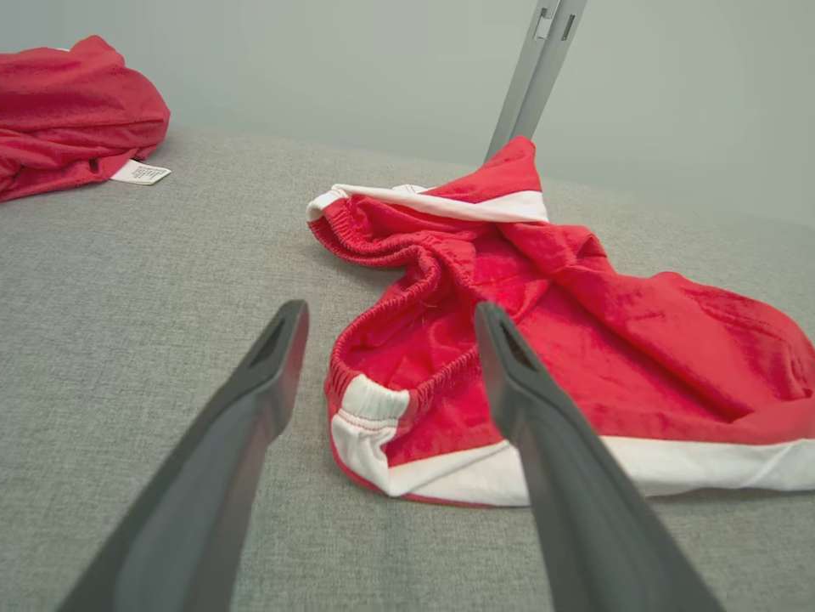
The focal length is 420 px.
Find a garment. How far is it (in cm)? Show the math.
Position in the image: (47, 116)
Endpoints: (35, 49), (63, 188)
Span in the image = sqrt((63 - 35)**2 + (188 - 49)**2) = 142 px
Physical span ~ 8.8 cm
Depth = focal length * physical span / span in the image = 420 * 8.8 / 142 = 26.0 cm
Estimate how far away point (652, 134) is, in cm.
72.0
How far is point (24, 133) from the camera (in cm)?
26.5
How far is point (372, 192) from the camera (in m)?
0.237
